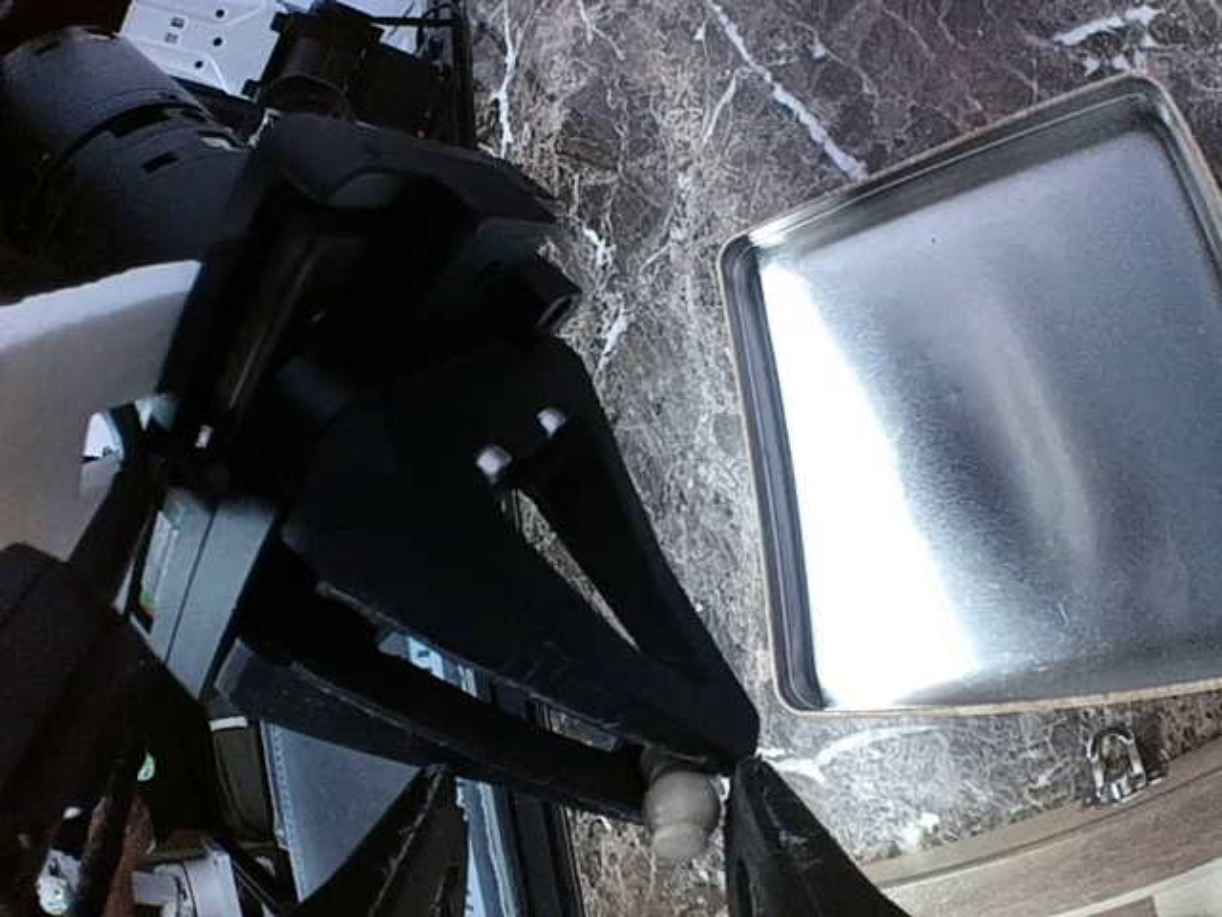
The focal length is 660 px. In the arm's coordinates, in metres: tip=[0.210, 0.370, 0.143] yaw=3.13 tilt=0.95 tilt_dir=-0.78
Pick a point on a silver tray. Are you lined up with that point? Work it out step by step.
Silver tray: pixel (978, 335)
Spot straight below the gripper: (610, 787)
Gap right in the picture ~ 0.037 m
Gap up in the picture ~ 0.100 m
Picture right, in the arm's axes = (cos(yaw), sin(yaw)) = (cos(3.13), sin(3.13)) = (-1.000, 0.012)
Picture up, in the arm's axes = (-sin(yaw), cos(yaw)) = (-0.012, -1.000)
Move = gap right * picture right + gap up * picture up = 0.037 * (-1.000, 0.012) + 0.100 * (-0.012, -1.000) = (-0.038, -0.100) m
Goal = tip + move = (0.210, 0.370) + (-0.038, -0.100) = (0.172, 0.270) m
Length of the move = sqrt((-0.038)**2 + (-0.100)**2) = 0.107 m
Lined up (within 0.02 m)? 0.107 >= 0.02, so no
